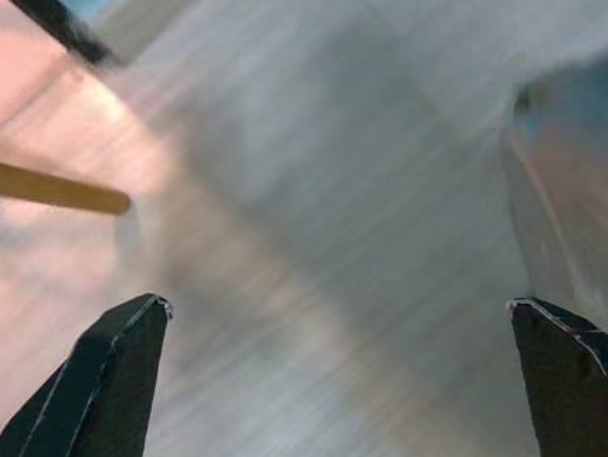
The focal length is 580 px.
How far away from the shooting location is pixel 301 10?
2.044 feet

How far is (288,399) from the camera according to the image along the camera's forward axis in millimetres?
520

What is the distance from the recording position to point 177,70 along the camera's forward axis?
637 mm

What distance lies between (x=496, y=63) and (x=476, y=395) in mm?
313

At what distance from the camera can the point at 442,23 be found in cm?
58.4

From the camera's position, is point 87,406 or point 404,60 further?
point 404,60

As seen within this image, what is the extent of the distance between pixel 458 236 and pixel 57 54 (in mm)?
504

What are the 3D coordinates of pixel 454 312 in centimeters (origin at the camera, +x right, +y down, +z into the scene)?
(13.1, 7.4, 50.5)

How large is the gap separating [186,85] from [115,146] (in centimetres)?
10.2

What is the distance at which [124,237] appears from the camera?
0.600 meters

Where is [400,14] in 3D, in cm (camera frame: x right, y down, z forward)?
(9.9, -21.9, 59.7)

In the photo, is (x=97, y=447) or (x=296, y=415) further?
(x=296, y=415)

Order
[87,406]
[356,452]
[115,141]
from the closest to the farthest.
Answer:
1. [87,406]
2. [356,452]
3. [115,141]

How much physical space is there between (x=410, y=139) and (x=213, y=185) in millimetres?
202

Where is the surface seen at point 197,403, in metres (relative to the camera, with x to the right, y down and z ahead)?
(-0.100, 0.164, 0.538)

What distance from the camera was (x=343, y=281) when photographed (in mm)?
536

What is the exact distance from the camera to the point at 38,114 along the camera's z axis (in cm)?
66.5

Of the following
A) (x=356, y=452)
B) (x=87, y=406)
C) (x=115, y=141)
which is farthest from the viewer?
(x=115, y=141)

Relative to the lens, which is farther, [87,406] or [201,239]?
[201,239]

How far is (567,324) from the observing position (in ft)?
0.302

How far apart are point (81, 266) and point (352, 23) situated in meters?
0.380

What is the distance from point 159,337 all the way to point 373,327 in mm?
421

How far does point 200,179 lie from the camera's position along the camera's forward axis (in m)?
0.597
